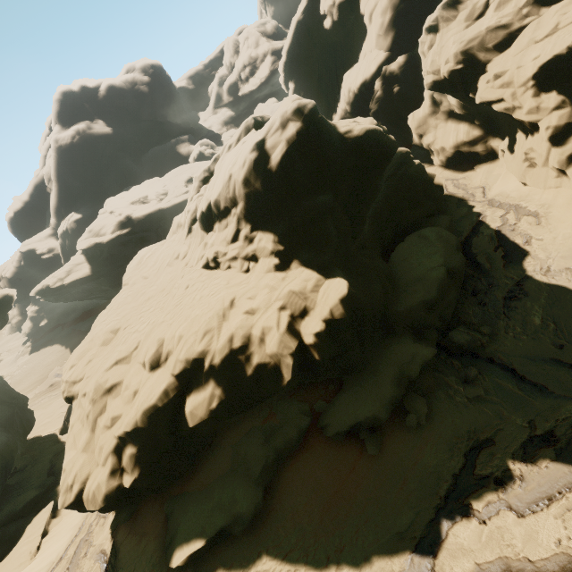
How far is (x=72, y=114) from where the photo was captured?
240 ft

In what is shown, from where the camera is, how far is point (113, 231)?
43.4 m

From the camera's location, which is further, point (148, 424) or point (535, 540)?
point (148, 424)

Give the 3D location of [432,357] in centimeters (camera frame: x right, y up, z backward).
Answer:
(581, -286, -1137)

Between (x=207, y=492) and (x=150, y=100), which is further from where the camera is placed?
(x=150, y=100)

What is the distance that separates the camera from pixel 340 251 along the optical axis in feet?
40.1

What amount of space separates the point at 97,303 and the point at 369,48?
222ft

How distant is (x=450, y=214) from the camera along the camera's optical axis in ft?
65.6

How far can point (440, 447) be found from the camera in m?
9.75

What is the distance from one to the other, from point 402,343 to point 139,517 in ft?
46.3

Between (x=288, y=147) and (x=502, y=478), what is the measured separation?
13.1m

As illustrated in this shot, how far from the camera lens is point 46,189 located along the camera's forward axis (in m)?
78.5

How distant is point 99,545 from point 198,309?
46.7 feet

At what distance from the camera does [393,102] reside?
94.5 feet

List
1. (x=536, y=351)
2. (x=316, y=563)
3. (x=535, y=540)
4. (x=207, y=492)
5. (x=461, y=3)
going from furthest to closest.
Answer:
(x=461, y=3)
(x=207, y=492)
(x=536, y=351)
(x=316, y=563)
(x=535, y=540)

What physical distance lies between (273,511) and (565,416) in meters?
9.96

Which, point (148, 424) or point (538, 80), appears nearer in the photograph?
point (148, 424)

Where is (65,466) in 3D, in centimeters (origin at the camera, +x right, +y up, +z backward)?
(-994, -812, -1290)

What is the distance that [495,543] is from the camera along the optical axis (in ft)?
25.0

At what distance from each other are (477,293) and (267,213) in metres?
10.6

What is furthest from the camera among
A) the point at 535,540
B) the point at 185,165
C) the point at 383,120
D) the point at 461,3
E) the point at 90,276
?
the point at 185,165

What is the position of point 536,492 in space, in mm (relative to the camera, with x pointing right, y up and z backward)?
(6869, -5669, -7836)

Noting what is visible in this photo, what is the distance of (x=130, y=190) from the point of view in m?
59.1
